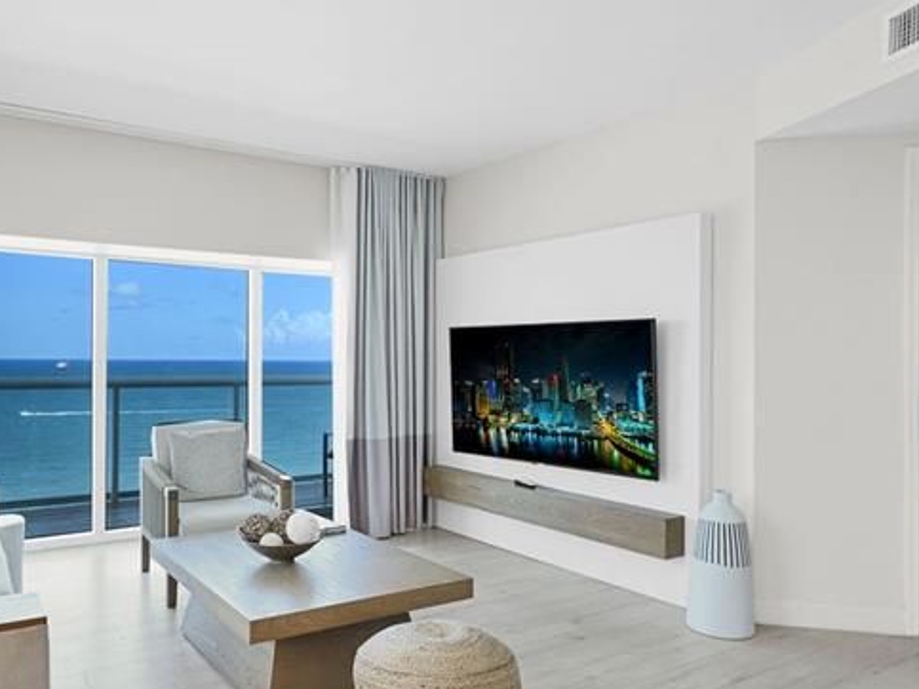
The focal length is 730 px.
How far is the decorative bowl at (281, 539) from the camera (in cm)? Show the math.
Opposite edges: (241, 538), (324, 531)
Actual size ≈ 35.1 cm
Apparent size = √((324 - 241)² + (538 - 531)²) = 83 px
Depth = focal length · actual size / apparent size = 730 · 35.1 / 83 = 308.7 cm
